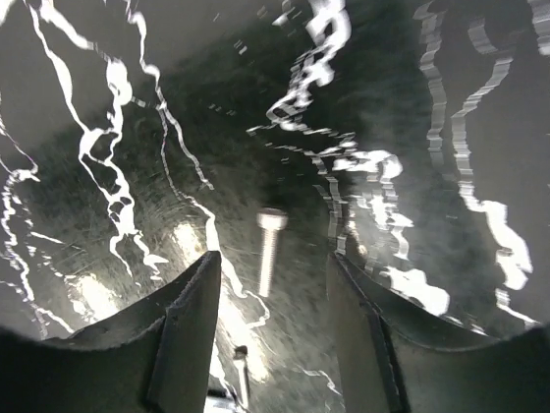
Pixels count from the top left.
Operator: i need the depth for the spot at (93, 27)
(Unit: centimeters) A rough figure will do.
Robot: 19 cm
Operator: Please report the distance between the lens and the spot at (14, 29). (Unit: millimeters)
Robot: 189 mm
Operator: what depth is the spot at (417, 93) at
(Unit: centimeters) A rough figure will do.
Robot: 18 cm
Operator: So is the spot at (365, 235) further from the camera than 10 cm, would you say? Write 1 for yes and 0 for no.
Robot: 1
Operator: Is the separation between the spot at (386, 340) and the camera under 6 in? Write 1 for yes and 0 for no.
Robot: 1
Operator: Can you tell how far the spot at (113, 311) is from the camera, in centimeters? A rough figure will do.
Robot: 22 cm
